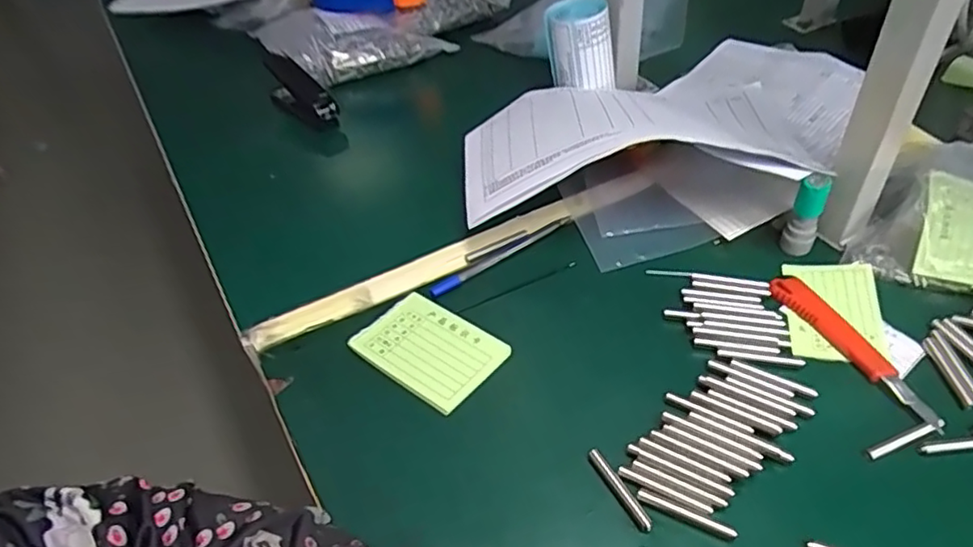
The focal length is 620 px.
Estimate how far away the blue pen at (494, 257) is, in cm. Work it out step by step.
Edge pixels: (428, 294), (570, 221)
Real size across the line of sight ≈ 13.0 cm
Size in the image = sqrt((570 - 428)^2 + (294 - 221)^2) = 160 px
Distance = focal length * real size / size in the image = 620 * 13.0 / 160 = 50.4 cm
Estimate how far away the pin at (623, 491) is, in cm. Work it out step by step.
Edge pixels: (590, 449), (649, 531)
Real size across the line of sight ≈ 6.0 cm
Size in the image = sqrt((649 - 590)^2 + (531 - 449)^2) = 101 px
Distance = focal length * real size / size in the image = 620 * 6.0 / 101 = 36.8 cm
